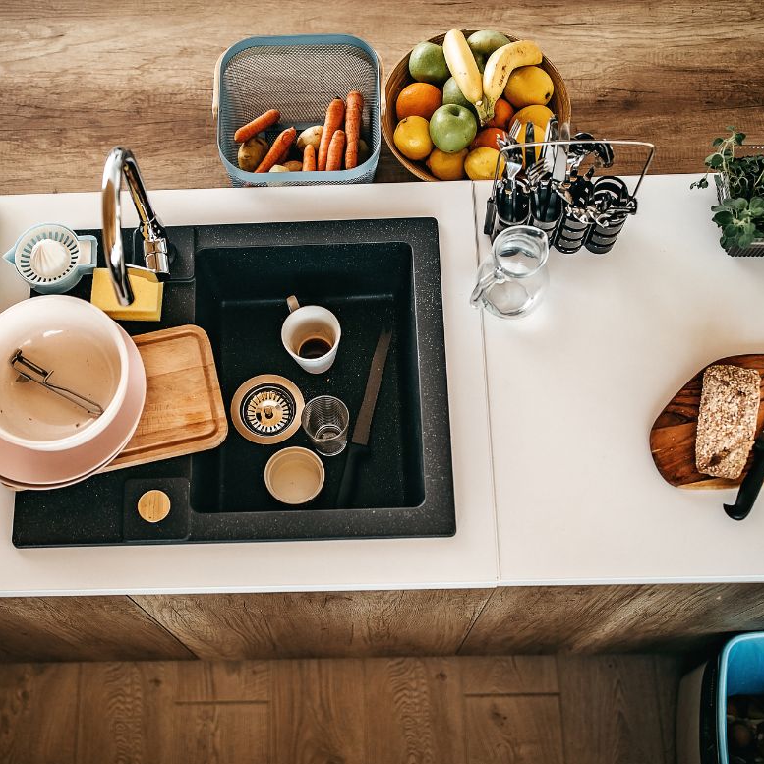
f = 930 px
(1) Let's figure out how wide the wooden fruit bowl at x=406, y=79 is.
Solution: 0.24 m
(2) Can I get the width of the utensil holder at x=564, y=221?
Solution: 0.20 m
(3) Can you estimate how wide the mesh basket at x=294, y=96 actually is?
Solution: 0.26 m
